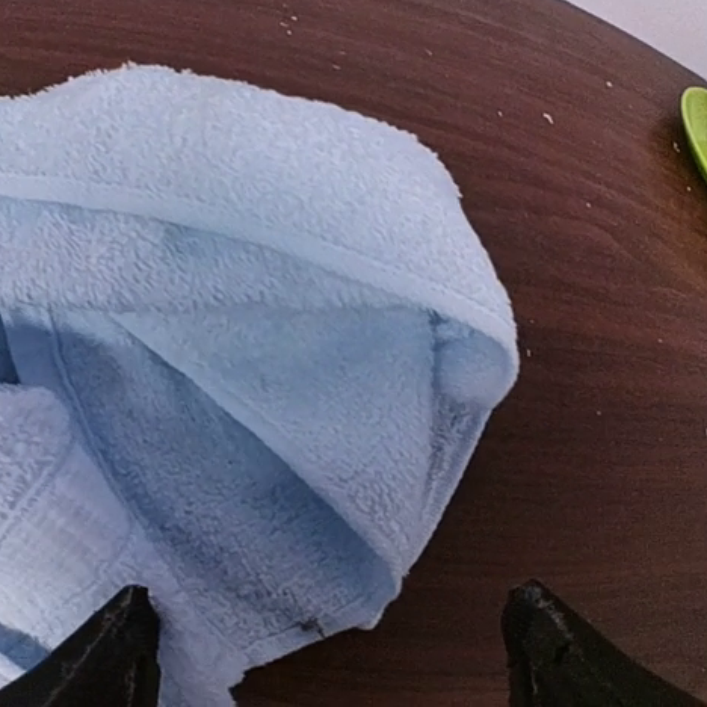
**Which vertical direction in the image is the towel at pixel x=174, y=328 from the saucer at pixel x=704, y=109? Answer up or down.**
down

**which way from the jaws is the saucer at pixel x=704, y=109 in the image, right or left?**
right

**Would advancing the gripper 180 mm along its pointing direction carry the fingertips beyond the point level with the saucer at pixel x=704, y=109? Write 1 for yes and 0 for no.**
0

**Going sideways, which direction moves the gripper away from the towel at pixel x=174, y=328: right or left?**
right

